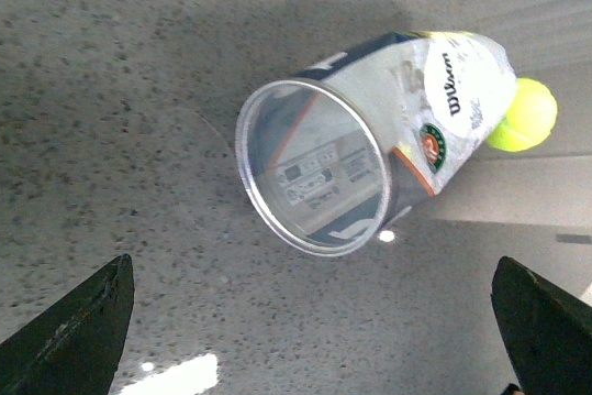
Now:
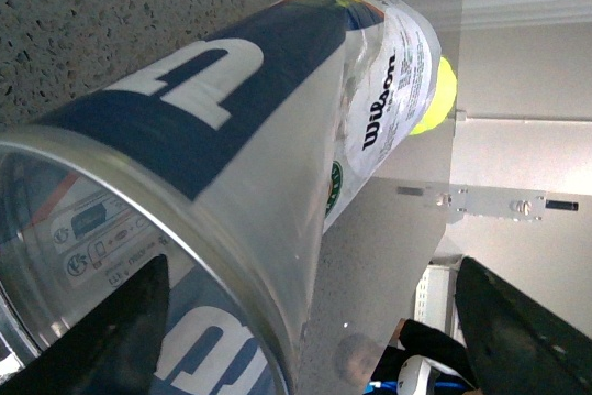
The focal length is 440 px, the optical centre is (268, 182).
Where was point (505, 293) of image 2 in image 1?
on the gripper
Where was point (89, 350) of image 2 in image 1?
on the gripper
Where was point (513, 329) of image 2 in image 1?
on the gripper
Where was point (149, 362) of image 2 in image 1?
on the gripper
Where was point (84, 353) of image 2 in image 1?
on the gripper
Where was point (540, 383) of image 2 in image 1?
on the gripper
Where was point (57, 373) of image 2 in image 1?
on the gripper
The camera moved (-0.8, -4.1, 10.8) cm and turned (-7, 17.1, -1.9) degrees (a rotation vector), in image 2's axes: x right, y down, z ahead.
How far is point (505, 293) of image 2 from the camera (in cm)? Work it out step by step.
Same point in image 1: it moves with the camera, so can't triangulate
Depth: about 8.5 cm
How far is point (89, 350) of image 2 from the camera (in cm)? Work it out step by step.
Same point in image 1: it moves with the camera, so can't triangulate
Depth: about 7.0 cm
